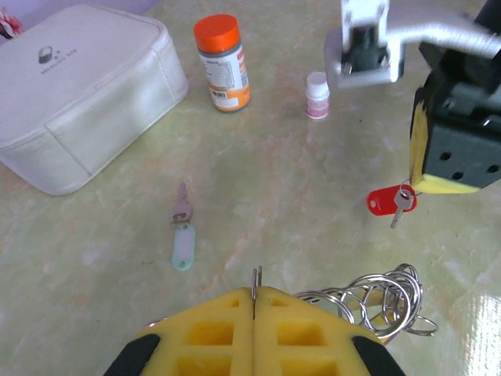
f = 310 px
**Starting at the orange cap @ (216, 31) and applying the offset to the tiny white cap @ (317, 88) twice, on which side of the tiny white cap @ (317, 88) do you land, left or right?**
right

**If the picture were gradually cropped from its left side, which of the tiny white cap @ (317, 88) or the orange cap @ (216, 31) would survive longer?**
the tiny white cap

**Which side of the photo, bottom or top, should a crop start from so that the tiny white cap @ (317, 88) disappears before the orange cap @ (216, 31)?**
bottom

